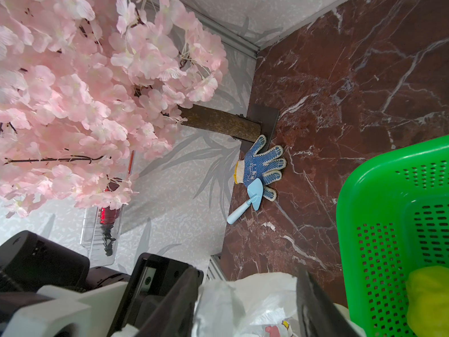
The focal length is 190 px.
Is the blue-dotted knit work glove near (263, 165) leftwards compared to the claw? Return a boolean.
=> false
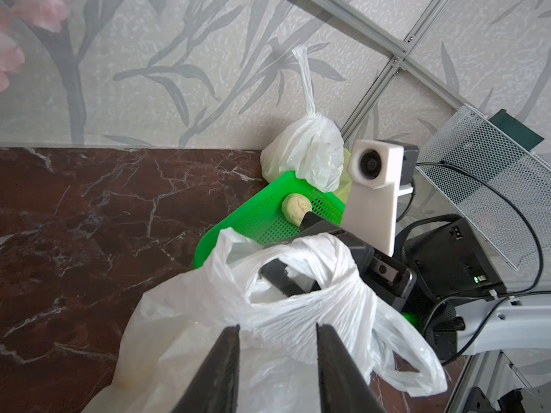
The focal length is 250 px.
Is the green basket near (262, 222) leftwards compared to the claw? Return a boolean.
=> true
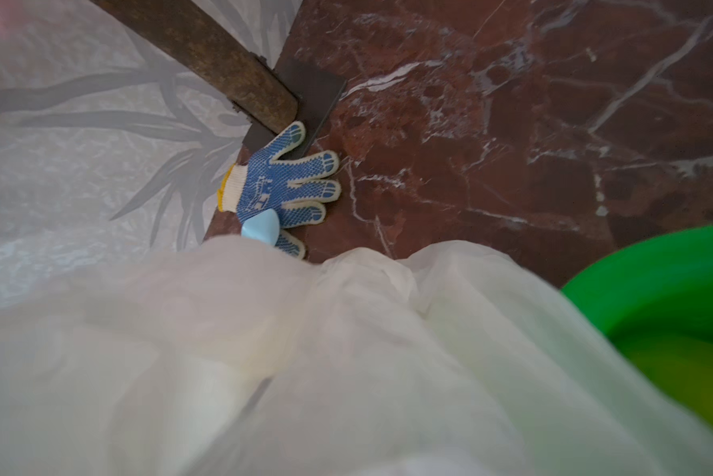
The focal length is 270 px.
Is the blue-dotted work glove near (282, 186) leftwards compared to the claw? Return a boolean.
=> true
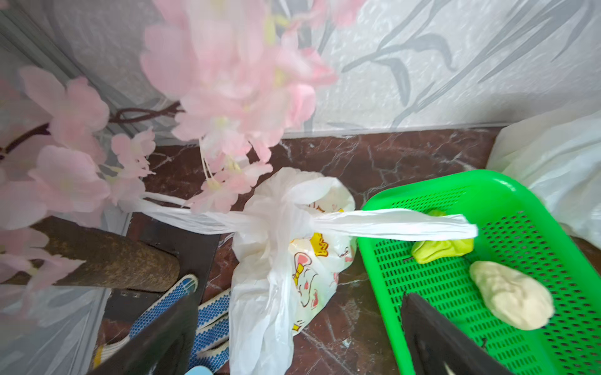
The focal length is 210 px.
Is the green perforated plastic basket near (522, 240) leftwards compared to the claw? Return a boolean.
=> false
